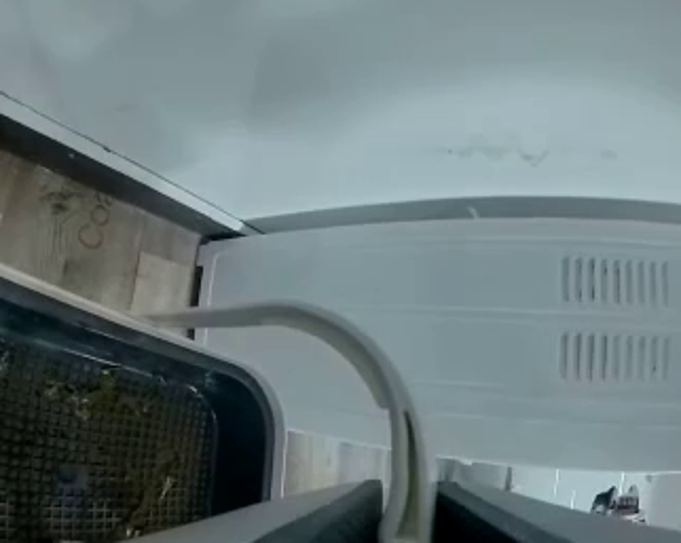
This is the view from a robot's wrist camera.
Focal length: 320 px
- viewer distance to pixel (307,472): 77 cm
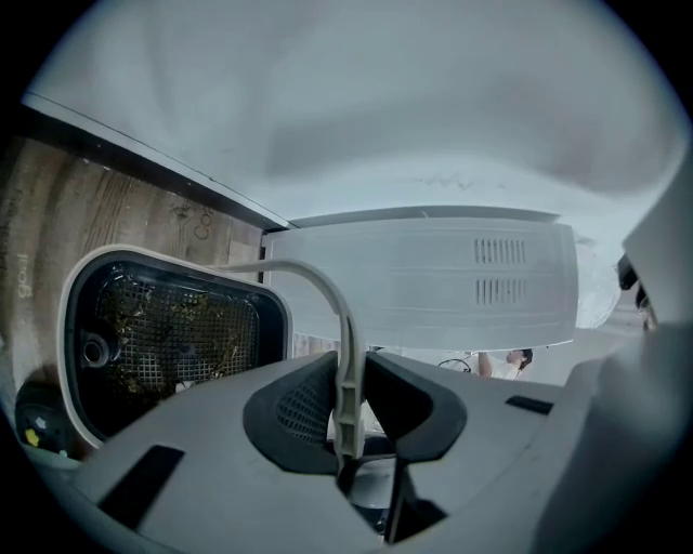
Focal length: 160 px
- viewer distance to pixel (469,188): 22 cm
